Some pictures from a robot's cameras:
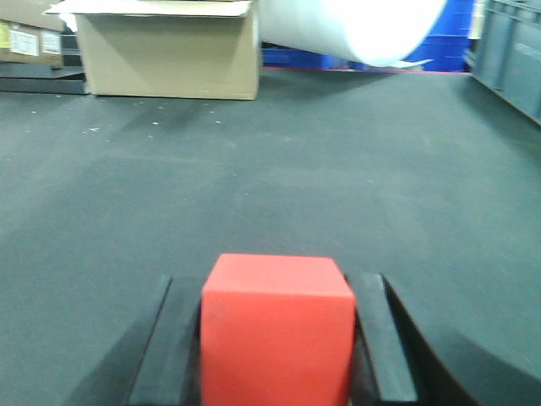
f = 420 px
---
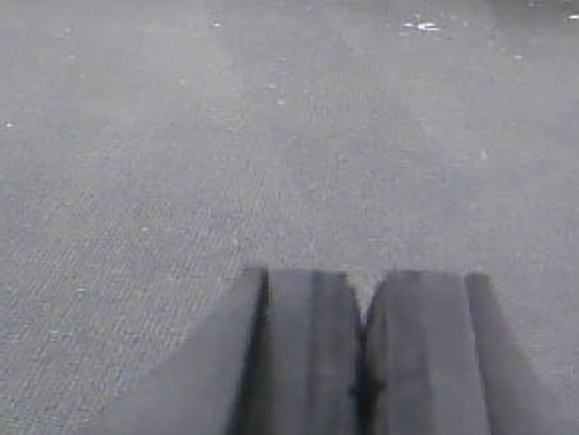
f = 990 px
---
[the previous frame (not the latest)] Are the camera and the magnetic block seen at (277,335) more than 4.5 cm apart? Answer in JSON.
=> {"estimate": true}
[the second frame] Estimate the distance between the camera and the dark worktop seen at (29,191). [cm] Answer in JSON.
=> {"estimate_cm": 45.3}
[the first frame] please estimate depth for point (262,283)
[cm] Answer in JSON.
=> {"estimate_cm": 9.3}
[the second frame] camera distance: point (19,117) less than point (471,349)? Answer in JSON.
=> {"estimate": false}
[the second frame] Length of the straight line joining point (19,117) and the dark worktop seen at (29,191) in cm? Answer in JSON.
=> {"estimate_cm": 8.9}
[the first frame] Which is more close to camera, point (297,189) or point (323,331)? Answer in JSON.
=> {"estimate": "point (323,331)"}
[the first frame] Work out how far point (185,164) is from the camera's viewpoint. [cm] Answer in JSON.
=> {"estimate_cm": 79.7}
